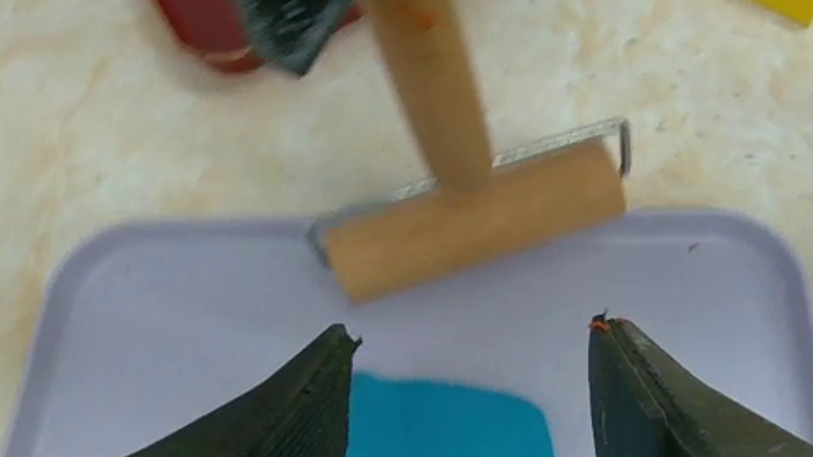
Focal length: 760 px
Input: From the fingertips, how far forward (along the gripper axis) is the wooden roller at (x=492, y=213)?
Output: approximately 99 millimeters
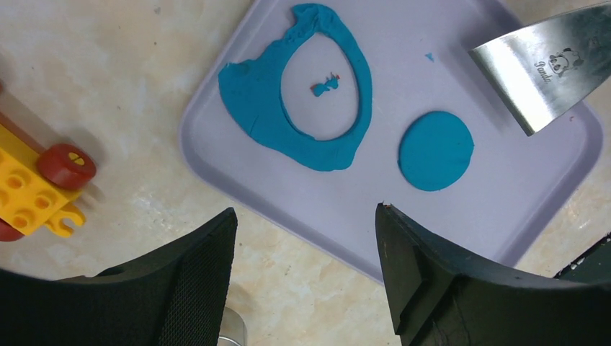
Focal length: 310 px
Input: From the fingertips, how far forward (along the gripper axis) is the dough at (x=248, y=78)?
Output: approximately 96 millimeters
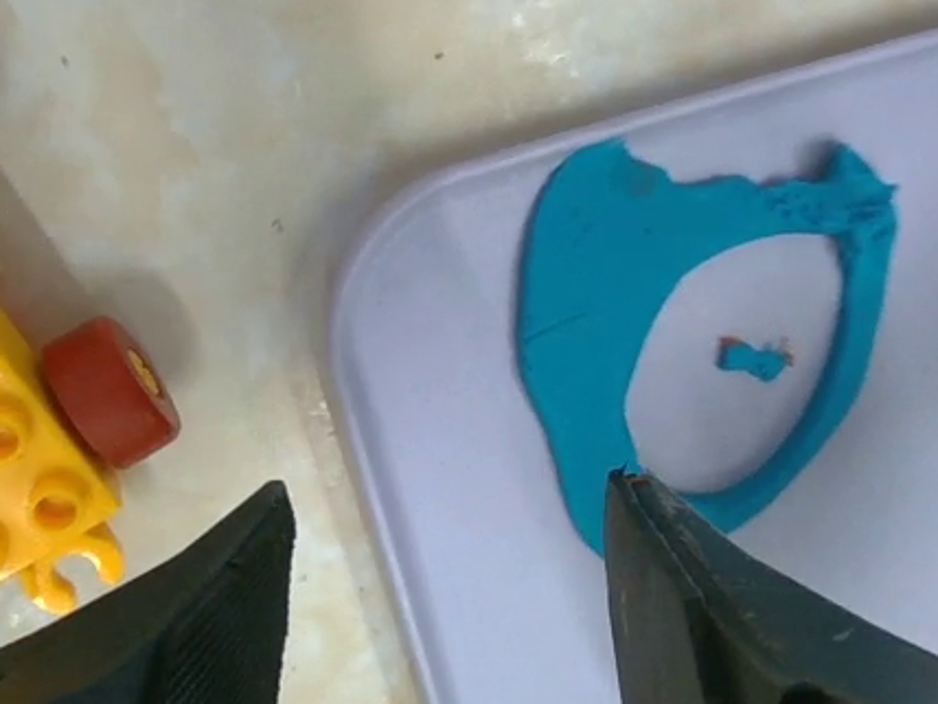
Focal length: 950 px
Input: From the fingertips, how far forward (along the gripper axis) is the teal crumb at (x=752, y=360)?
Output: approximately 70 millimeters
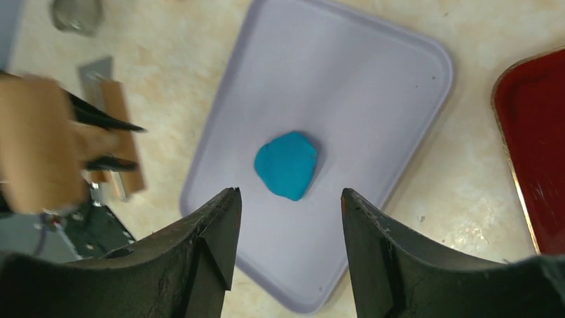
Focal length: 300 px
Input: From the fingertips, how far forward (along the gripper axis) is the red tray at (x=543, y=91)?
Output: approximately 103 millimeters
